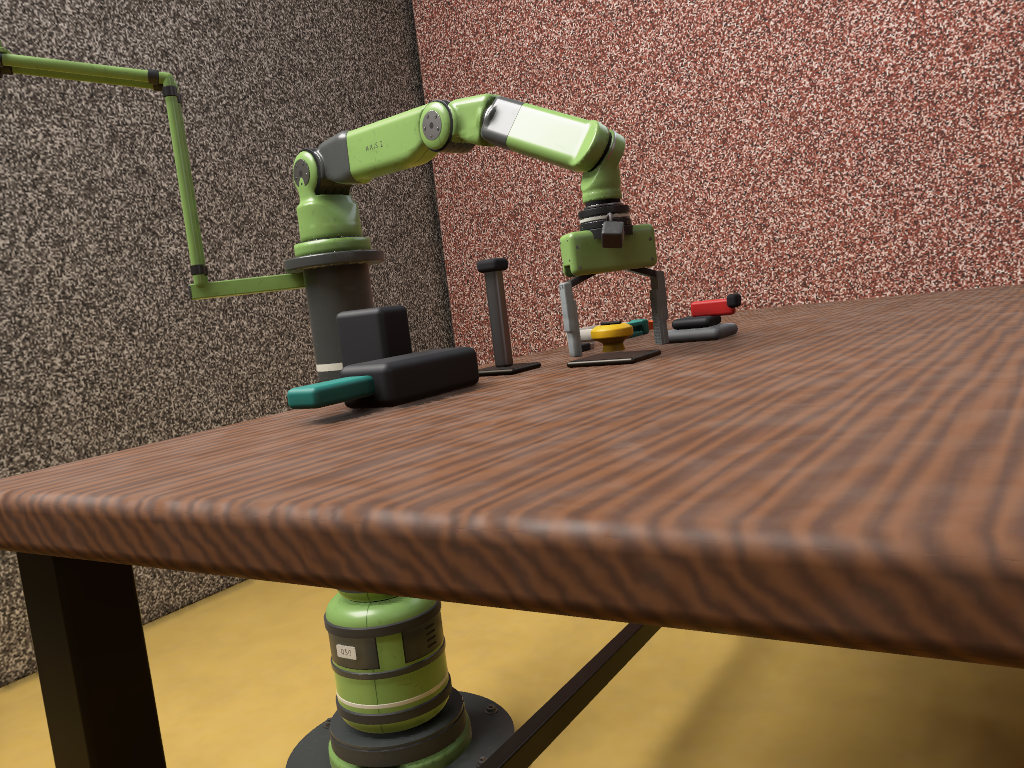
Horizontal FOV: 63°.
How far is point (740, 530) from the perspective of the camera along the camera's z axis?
312 millimetres

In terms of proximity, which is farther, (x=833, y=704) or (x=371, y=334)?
(x=833, y=704)

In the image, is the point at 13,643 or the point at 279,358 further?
the point at 279,358

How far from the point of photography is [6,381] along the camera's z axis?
218.3cm

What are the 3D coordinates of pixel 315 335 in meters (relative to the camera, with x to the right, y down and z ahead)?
(-0.335, -0.083, 1.432)

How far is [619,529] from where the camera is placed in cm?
33.7

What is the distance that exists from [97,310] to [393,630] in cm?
152.9

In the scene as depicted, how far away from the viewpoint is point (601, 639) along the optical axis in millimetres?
2007

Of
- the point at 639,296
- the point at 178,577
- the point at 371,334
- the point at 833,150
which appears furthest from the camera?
the point at 639,296

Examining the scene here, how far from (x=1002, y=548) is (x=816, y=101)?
9.503 ft

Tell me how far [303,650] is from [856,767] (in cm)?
134.7

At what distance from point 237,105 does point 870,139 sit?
2.126 metres

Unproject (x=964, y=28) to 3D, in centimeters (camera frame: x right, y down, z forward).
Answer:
(139.4, -109.5, 258.6)

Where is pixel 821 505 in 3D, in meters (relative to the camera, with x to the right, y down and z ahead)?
(0.120, 0.047, 0.325)

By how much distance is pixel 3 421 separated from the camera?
217.2 centimetres

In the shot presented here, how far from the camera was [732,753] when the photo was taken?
146.8 cm

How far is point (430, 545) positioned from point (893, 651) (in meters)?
0.195

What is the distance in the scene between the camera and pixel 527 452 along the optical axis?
1.663 ft

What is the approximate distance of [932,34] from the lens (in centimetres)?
263.2

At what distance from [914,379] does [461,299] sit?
3171 mm

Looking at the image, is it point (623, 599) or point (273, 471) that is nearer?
point (623, 599)

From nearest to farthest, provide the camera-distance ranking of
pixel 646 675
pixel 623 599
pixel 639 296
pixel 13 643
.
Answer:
1. pixel 623 599
2. pixel 646 675
3. pixel 13 643
4. pixel 639 296

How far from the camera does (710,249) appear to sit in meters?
3.102
